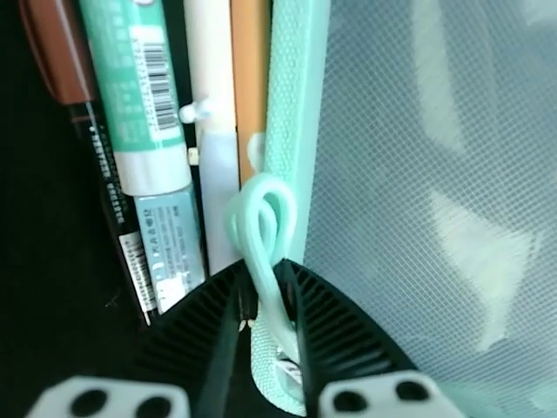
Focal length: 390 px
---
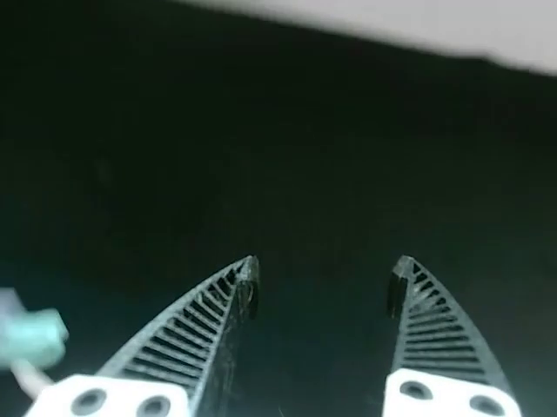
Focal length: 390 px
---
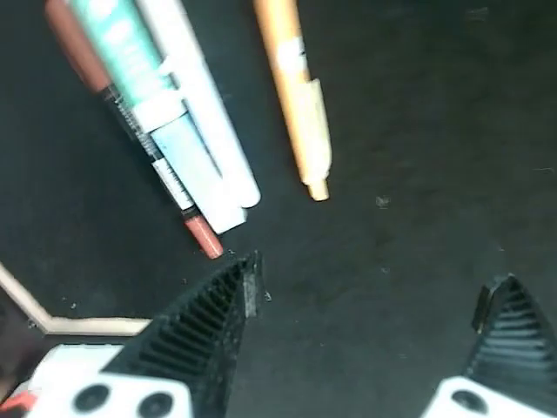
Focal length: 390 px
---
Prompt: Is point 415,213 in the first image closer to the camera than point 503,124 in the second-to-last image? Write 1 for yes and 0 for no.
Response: 1

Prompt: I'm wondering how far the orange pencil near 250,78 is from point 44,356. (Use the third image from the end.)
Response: 13.9 cm

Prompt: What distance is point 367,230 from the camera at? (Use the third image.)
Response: 22.8 cm

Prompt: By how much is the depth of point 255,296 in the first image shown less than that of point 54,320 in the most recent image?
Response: 10.9 cm

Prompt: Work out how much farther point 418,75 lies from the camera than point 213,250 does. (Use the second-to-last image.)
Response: 10.4 cm

